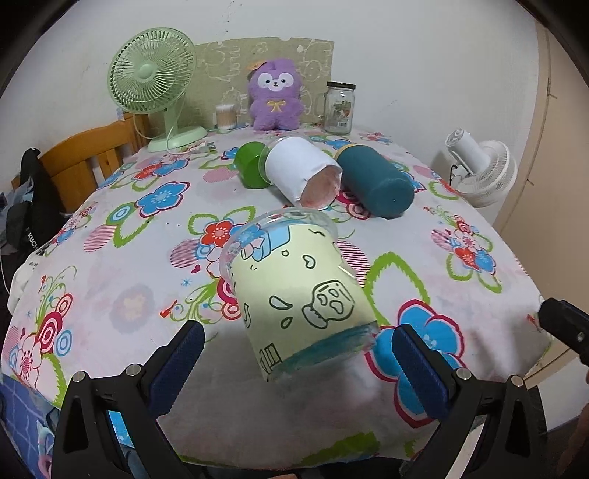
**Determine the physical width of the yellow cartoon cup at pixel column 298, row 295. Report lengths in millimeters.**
56 mm

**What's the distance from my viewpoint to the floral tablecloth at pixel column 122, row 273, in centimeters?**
17.2 cm

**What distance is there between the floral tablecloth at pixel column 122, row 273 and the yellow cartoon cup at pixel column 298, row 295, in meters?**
0.189 m

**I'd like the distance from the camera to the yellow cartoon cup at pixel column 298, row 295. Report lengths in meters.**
0.091 m

